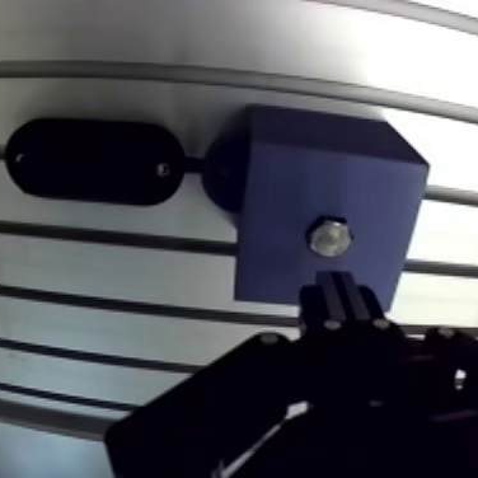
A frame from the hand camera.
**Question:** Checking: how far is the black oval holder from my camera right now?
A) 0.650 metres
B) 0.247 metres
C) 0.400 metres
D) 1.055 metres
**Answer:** B

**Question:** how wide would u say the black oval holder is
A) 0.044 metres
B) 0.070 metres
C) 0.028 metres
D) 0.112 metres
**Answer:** A

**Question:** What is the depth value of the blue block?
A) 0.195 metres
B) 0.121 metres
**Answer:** A

